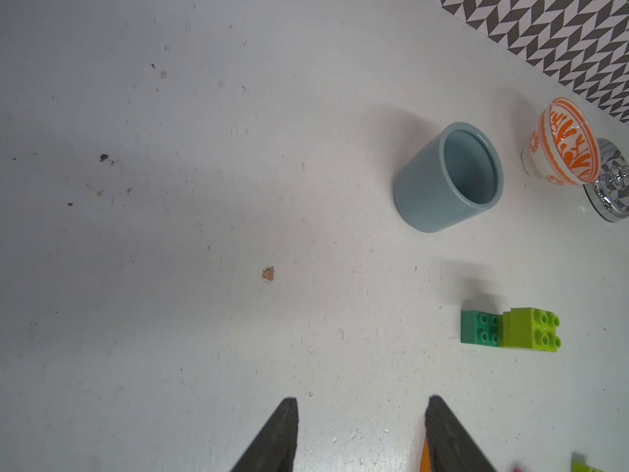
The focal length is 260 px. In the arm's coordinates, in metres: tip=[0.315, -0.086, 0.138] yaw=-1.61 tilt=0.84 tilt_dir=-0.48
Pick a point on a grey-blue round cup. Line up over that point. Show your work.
Grey-blue round cup: at (458, 151)
Spot straight below the gripper: (280, 365)
Gap right in the image ≈ 0.145 m
Gap up in the image ≈ 0.181 m
Image right, in the arm's axes = (cos(yaw), sin(yaw)) = (cos(-1.61), sin(-1.61)) = (-0.039, -0.999)
Image up, in the arm's axes = (-sin(yaw), cos(yaw)) = (0.999, -0.039)
Move = gap right * image right + gap up * image up = 0.145 * (-0.039, -0.999) + 0.181 * (0.999, -0.039) = (0.175, -0.152) m
Goal = tip + move = (0.315, -0.086) + (0.175, -0.152) = (0.490, -0.238) m
Length of the move = sqrt(0.175^2 + (-0.152)^2) = 0.232 m
Already lined up (within 0.02 m)? 0.232 >= 0.02, so no
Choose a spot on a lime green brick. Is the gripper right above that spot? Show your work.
Lime green brick: at (529, 325)
Spot straight below the gripper: (280, 365)
Gap right in the image ≈ 0.209 m
Gap up in the image ≈ 0.028 m
Image right, in the arm's axes = (cos(yaw), sin(yaw)) = (cos(-1.61), sin(-1.61)) = (-0.039, -0.999)
Image up, in the arm's axes = (-sin(yaw), cos(yaw)) = (0.999, -0.039)
Move = gap right * image right + gap up * image up = 0.209 * (-0.039, -0.999) + 0.028 * (0.999, -0.039) = (0.020, -0.210) m
Goal = tip + move = (0.315, -0.086) + (0.020, -0.210) = (0.335, -0.296) m
Length of the move = sqrt(0.020^2 + (-0.210)^2) = 0.211 m
Lined up (within 0.02 m)? 0.211 >= 0.02, so no
